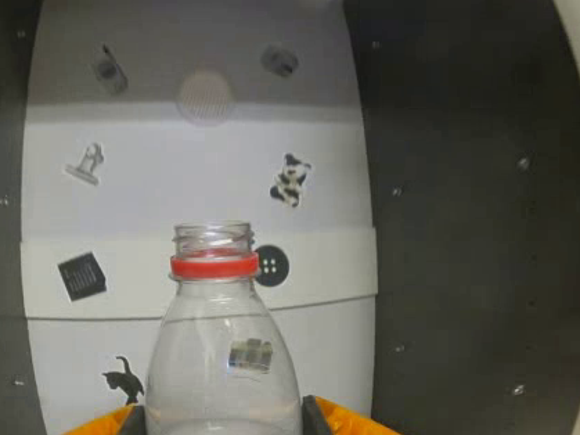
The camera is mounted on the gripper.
- The point at column 305, row 366 closer than the point at column 104, row 389?
- No
- The point at column 503, row 402 closer than the point at column 301, row 51?
- Yes
- The point at column 359, row 164 closer than the point at column 57, row 330?
- No
- How far apart, point to point, are the point at column 503, row 402 and the point at column 312, row 90?
- About 14.1 in
